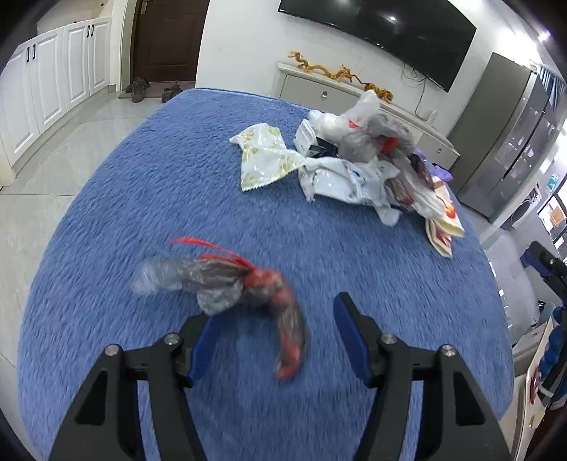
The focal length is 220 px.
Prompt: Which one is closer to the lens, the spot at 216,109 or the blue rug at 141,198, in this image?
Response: the blue rug at 141,198

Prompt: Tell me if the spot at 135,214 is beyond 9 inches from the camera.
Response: no

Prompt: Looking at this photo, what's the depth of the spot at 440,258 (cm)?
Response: around 21.7 centimeters

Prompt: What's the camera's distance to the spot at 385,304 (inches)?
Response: around 6.3 inches

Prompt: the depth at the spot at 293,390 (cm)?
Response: around 10.7 centimeters

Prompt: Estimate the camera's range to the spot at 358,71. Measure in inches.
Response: around 48.2 inches

